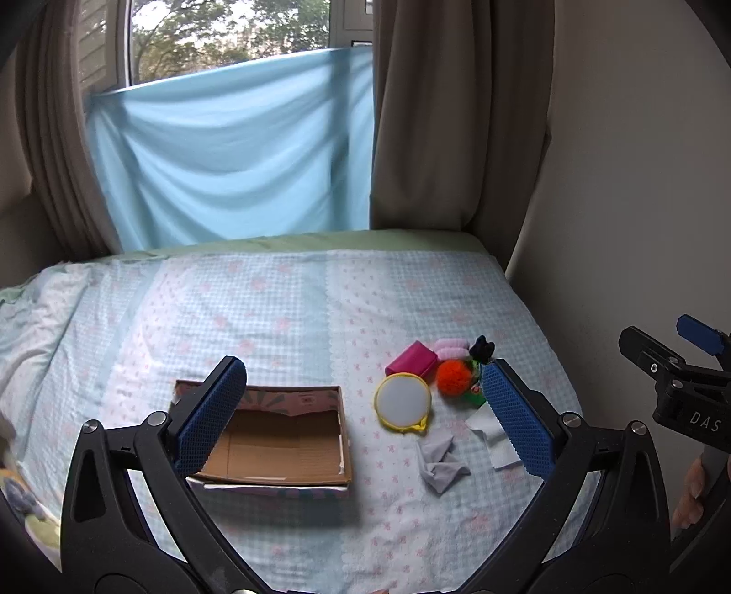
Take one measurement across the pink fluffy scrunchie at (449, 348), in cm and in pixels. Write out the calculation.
True size ~ 7.7 cm
Edges: (432, 349), (468, 349)
Apparent size = 468 - 432 = 36 px
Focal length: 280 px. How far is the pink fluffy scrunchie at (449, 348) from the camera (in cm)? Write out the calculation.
Distance from the camera = focal length * true size / apparent size = 280 * 7.7 / 36 = 59.9 cm
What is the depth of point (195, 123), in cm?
78.6
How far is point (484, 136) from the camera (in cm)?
74.9
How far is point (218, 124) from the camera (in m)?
0.809
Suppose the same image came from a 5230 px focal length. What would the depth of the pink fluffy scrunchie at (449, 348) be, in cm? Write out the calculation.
Distance from the camera = focal length * true size / apparent size = 5230 * 7.7 / 36 = 1118.6 cm
